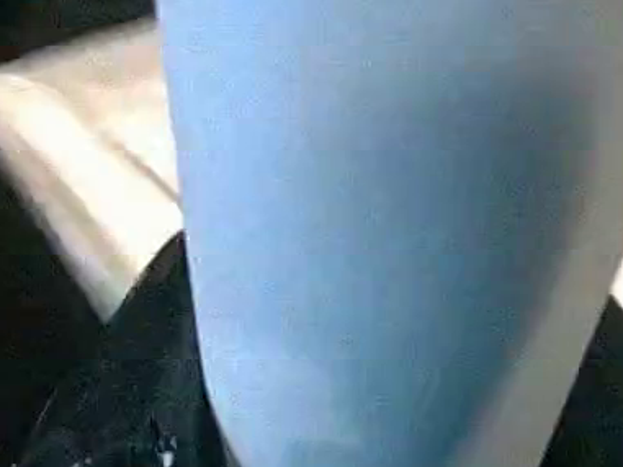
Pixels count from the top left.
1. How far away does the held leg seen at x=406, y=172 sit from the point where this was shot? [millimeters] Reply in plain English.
In this image, the depth of the held leg seen at x=406, y=172 is roughly 50 mm.
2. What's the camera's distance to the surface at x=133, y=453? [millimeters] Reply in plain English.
The distance from the camera to the surface at x=133, y=453 is 63 mm.
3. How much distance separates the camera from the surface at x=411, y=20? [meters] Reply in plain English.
The distance from the camera to the surface at x=411, y=20 is 0.044 m.
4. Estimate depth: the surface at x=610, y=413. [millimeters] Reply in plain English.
The surface at x=610, y=413 has a depth from the camera of 70 mm.
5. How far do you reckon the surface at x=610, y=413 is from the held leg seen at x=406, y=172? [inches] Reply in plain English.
The distance from the surface at x=610, y=413 to the held leg seen at x=406, y=172 is 1.6 in.
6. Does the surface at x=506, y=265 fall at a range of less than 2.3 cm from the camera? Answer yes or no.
No
